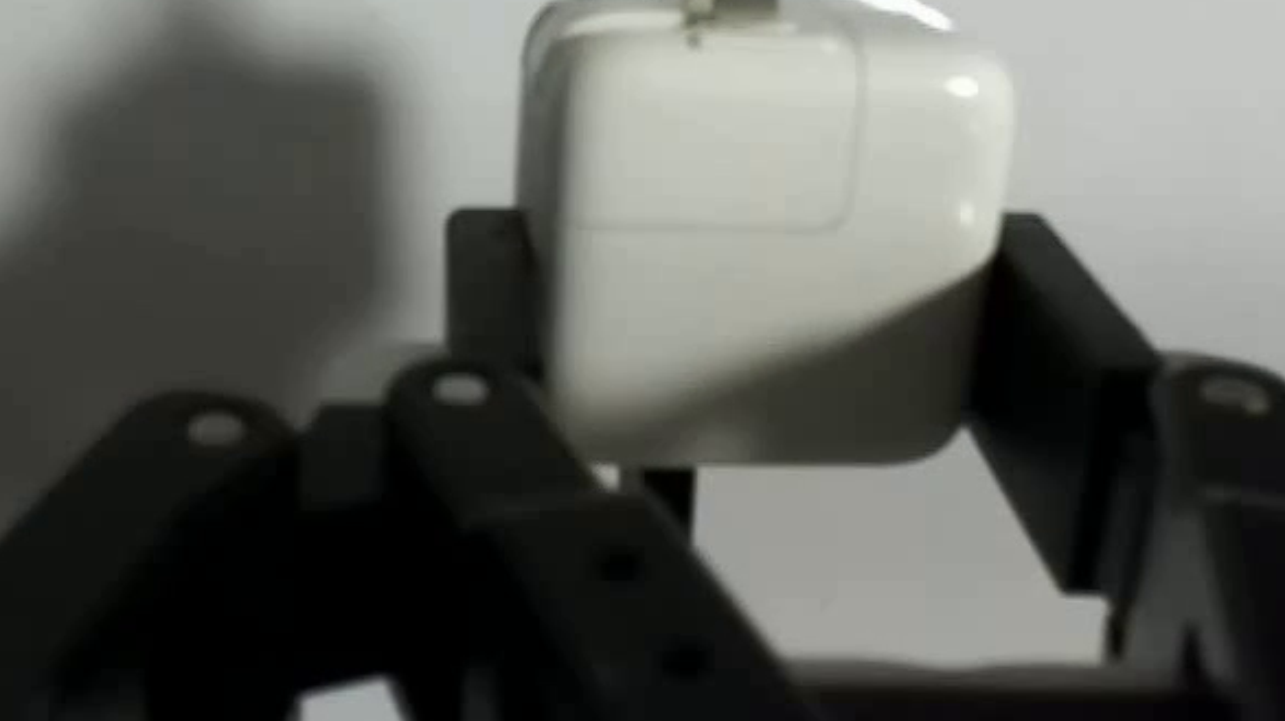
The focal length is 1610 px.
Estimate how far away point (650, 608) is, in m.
0.092
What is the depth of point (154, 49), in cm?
25.0
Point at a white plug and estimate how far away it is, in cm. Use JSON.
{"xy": [757, 147], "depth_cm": 14.2}
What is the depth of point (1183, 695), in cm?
9.6
